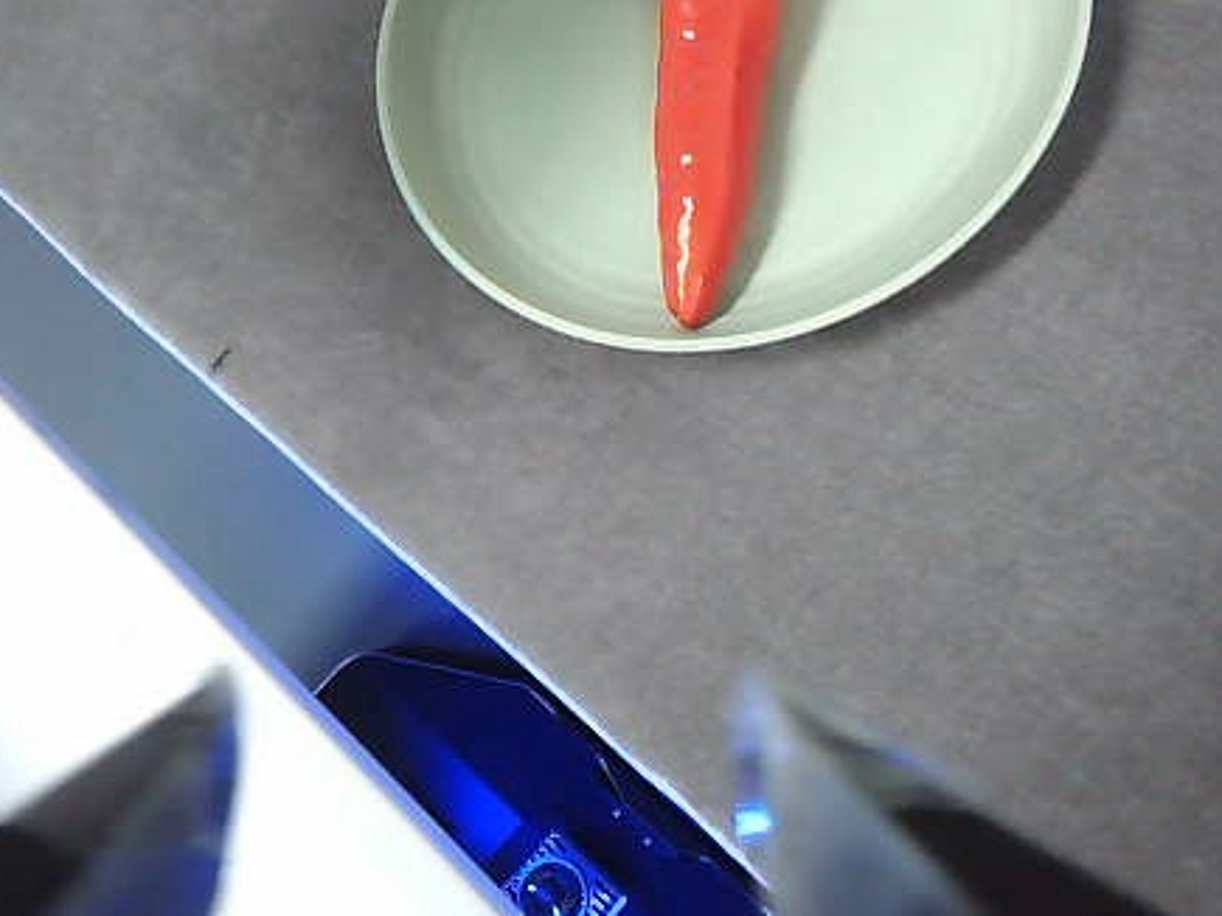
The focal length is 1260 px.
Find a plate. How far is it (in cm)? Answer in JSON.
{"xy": [922, 105], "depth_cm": 35.2}
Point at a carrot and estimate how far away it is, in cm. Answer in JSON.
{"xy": [720, 46], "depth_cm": 34.6}
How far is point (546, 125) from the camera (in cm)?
38.9
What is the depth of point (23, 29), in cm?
46.1
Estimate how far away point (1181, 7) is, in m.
0.343
